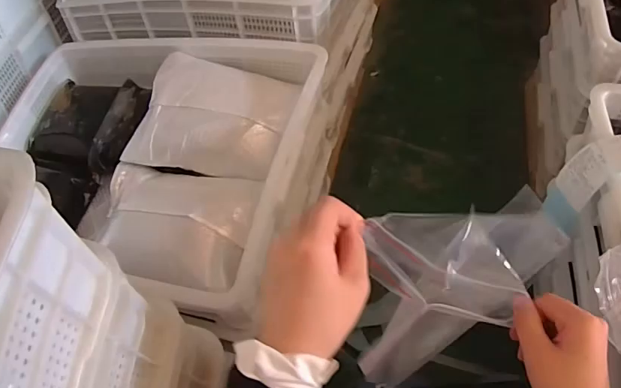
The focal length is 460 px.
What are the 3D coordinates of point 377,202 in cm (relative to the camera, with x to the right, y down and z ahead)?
(14.8, 2.0, 101.1)

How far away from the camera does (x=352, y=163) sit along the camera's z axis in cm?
111.2

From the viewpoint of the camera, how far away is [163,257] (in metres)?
0.568

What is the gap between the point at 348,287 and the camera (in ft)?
0.971

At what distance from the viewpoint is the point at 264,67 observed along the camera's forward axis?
0.685 metres

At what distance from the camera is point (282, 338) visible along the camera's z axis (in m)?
0.297

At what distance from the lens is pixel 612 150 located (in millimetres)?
394

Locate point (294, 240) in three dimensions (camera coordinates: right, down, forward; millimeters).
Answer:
(-11, 29, 294)

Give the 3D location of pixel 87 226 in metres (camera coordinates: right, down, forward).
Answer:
(-0.384, 0.043, 0.710)

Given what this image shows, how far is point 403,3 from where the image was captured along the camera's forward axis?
1471mm

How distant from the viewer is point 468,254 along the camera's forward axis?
1.024 feet

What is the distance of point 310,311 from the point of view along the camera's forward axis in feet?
0.944
